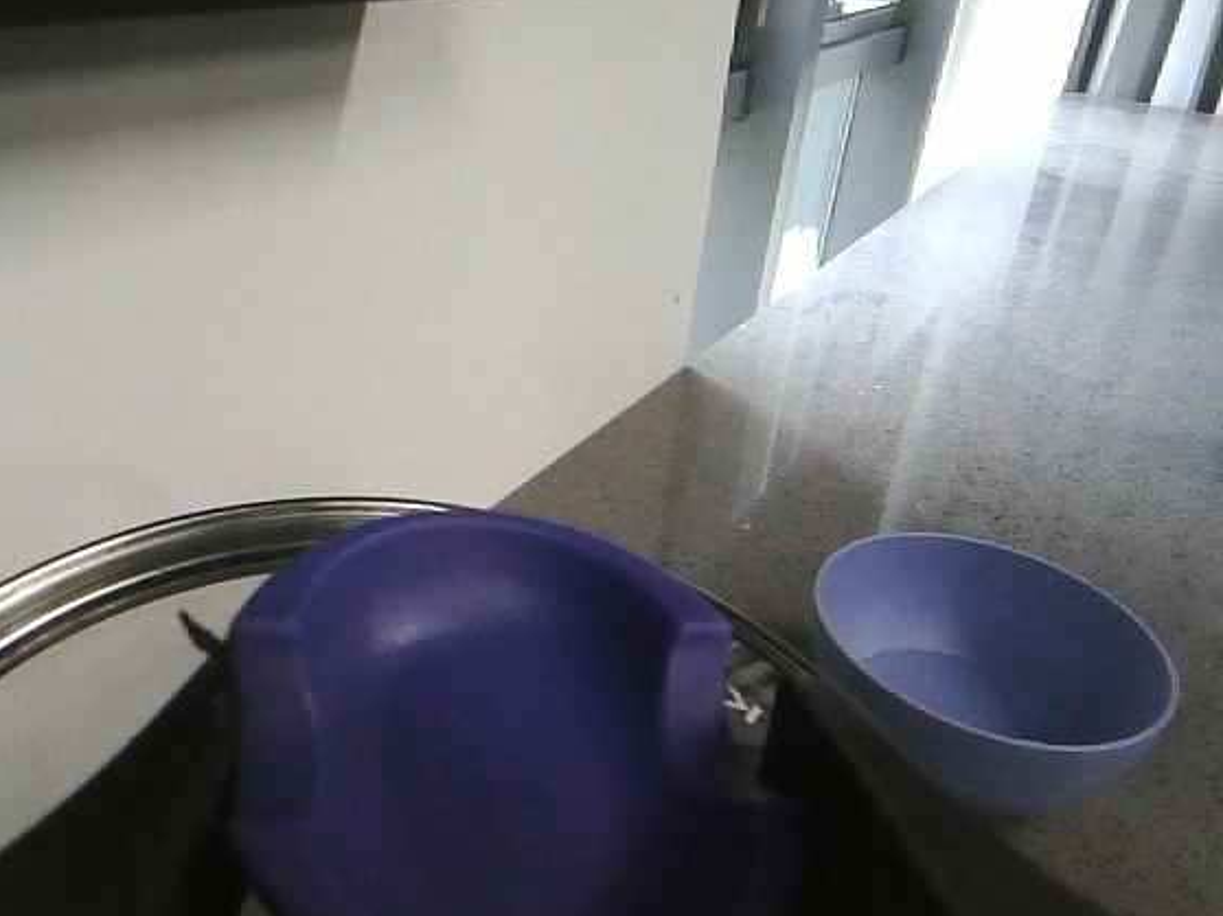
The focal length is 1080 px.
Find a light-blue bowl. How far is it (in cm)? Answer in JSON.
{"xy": [1000, 669], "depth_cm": 52.9}
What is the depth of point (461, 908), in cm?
9.3
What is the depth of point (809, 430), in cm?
77.0
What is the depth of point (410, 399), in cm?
53.1
